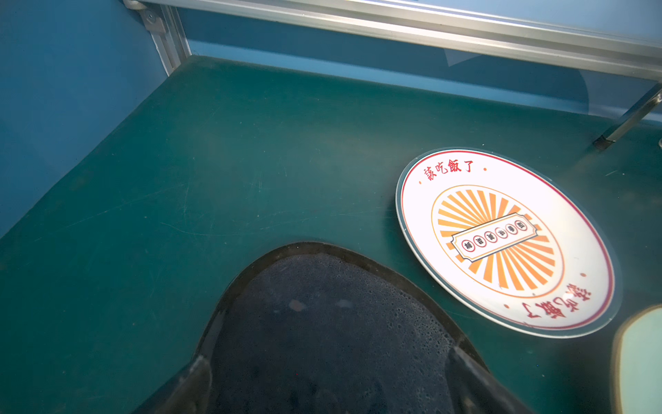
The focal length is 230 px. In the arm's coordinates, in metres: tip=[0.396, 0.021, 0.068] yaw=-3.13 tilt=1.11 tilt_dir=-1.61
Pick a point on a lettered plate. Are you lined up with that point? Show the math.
Lettered plate: at (502, 239)
Spot straight below the gripper: (316, 380)
Gap right in the image ≈ 0.169 m
Gap up in the image ≈ 0.102 m
Image right, in the arm's axes = (cos(yaw), sin(yaw)) = (cos(-3.13), sin(-3.13)) = (-1.000, -0.012)
Image up, in the arm's axes = (-sin(yaw), cos(yaw)) = (0.012, -1.000)
Move = gap right · image right + gap up · image up = 0.169 · (-1.000, -0.012) + 0.102 · (0.012, -1.000) = (-0.168, -0.104) m
New position = tip + move = (0.396, 0.021) + (-0.168, -0.104) = (0.228, -0.083) m
Distance to move = √((-0.168)² + (-0.104)²) = 0.198 m
Lined up (within 0.02 m)? 0.198 ≥ 0.02, so no
